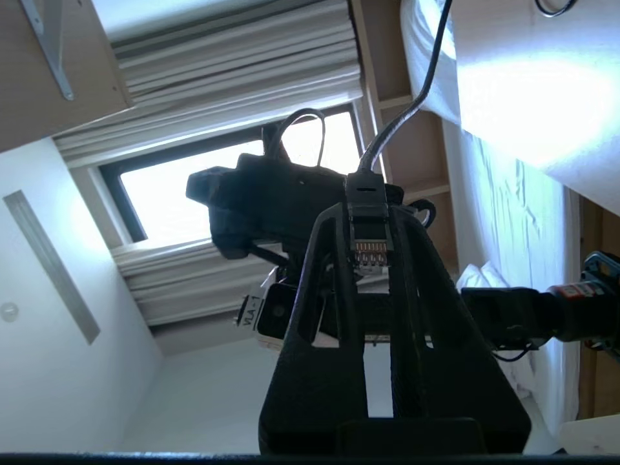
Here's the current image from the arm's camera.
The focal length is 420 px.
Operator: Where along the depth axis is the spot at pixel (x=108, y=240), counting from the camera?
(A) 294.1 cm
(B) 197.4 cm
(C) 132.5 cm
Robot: A
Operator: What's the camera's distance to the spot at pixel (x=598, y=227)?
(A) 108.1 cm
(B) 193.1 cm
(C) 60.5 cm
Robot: A
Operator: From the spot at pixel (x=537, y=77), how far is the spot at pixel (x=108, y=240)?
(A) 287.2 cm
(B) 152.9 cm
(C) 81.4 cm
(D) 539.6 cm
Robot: A
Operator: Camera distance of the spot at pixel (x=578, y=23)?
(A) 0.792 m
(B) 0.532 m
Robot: B
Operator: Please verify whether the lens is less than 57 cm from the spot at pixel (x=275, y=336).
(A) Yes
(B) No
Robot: A
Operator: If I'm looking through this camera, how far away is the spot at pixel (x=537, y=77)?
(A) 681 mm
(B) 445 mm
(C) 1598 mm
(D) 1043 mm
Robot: A
